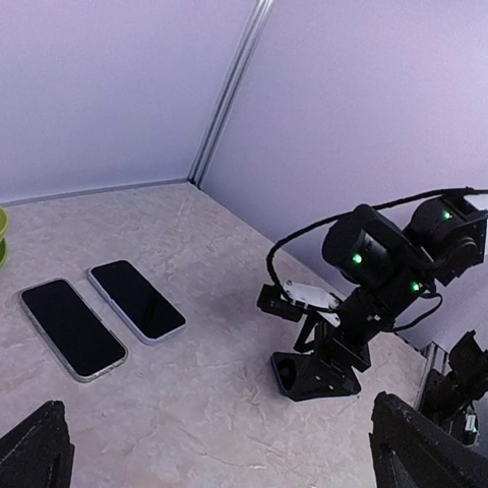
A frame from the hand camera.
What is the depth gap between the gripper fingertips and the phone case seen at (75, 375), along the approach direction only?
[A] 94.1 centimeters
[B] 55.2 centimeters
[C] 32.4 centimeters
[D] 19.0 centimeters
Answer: [D]
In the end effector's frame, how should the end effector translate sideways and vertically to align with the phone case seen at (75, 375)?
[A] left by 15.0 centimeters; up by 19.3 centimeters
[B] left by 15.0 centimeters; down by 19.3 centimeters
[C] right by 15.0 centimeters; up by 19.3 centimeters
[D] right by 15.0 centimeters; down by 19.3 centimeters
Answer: [B]
